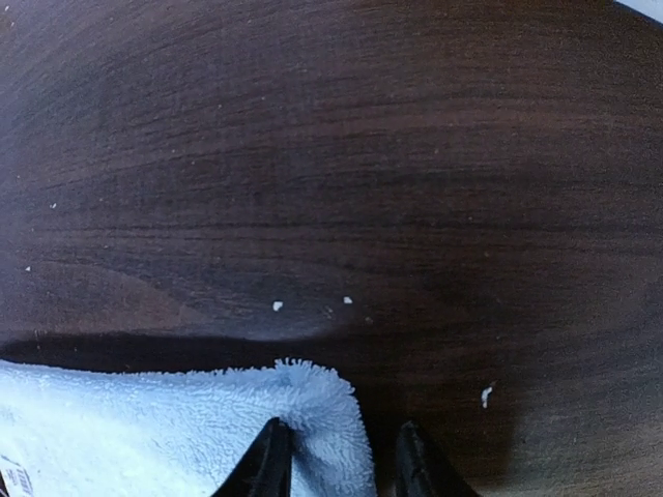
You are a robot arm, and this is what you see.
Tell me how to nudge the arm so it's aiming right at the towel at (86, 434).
Left by 12.1 cm, then down by 4.3 cm
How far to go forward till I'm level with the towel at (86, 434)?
1.2 cm
